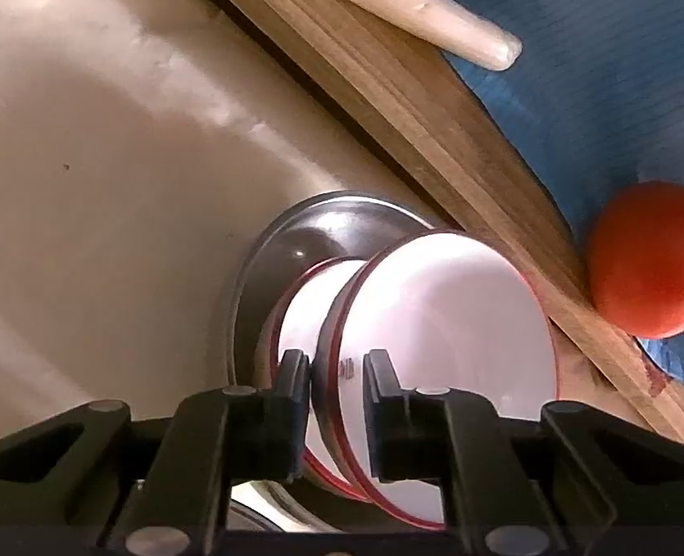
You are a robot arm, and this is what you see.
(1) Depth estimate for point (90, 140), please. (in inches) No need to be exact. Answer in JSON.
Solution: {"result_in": 8}
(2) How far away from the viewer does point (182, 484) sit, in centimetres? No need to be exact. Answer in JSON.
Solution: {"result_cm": 7}
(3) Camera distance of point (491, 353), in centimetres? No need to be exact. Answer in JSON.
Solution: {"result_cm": 19}
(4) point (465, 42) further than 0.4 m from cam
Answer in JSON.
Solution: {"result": false}
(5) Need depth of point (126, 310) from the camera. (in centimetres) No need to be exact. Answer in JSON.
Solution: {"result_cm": 20}
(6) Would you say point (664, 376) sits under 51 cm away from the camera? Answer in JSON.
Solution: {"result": true}
